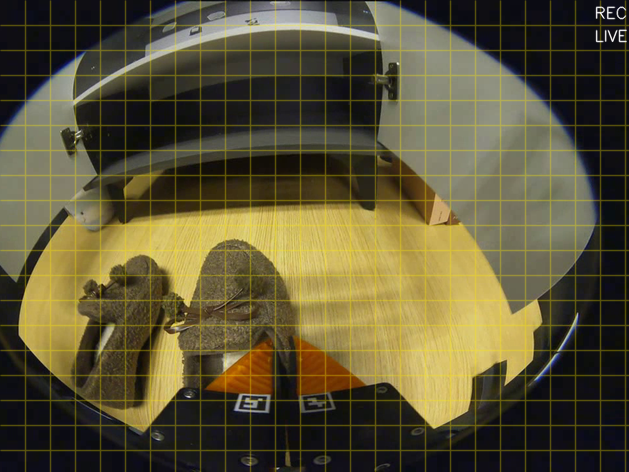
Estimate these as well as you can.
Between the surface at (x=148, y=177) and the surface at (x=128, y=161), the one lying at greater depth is the surface at (x=148, y=177).
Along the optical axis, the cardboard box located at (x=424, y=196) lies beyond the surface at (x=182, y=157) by 111 mm.
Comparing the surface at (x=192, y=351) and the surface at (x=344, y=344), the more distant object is the surface at (x=344, y=344).
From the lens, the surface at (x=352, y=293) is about 232 mm away.
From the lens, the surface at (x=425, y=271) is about 260 mm away.
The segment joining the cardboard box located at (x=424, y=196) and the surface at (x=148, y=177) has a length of 664 mm.
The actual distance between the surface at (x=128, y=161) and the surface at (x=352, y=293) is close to 426 mm.
